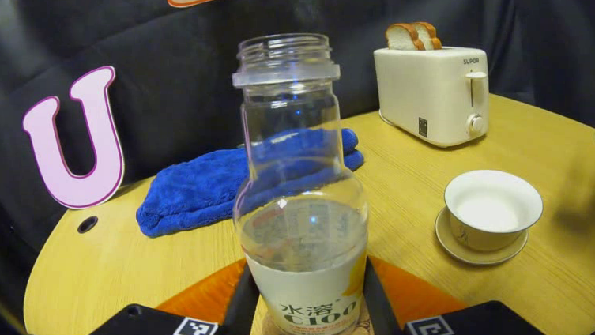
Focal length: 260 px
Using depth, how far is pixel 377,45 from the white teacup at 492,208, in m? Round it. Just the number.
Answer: 0.45
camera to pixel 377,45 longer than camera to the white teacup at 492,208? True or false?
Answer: True.
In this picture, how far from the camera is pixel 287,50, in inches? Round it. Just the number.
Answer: 3
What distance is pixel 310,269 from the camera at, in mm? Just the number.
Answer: 89
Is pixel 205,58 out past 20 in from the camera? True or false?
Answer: False.
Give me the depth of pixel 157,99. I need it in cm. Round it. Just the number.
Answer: 41
